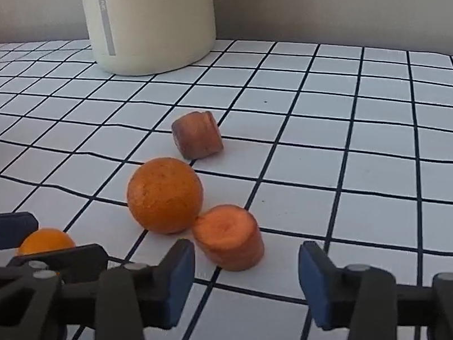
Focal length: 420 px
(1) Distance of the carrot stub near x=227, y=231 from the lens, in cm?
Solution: About 18.4 cm
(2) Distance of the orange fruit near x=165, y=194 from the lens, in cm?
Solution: About 20.1 cm
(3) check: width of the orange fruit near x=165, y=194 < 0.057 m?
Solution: Yes
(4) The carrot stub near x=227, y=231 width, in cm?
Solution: About 2.7 cm
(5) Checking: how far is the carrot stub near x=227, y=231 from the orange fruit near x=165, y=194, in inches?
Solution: About 1.5 in
